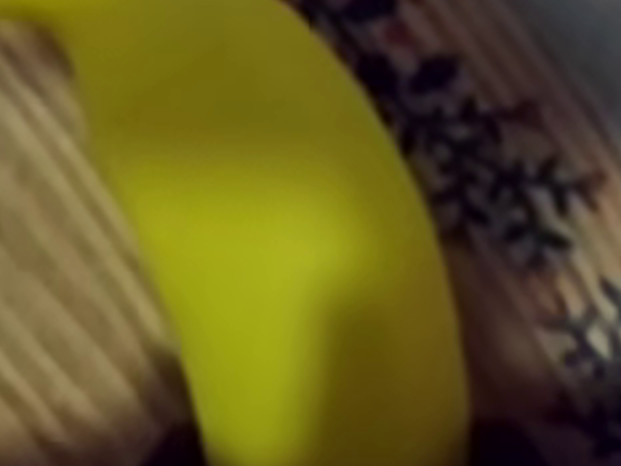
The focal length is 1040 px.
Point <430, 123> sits six inches from the camera.
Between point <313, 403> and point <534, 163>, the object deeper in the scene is point <534, 163>.
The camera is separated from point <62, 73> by six inches.
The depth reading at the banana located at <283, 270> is five inches.
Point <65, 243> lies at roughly six inches from the camera.
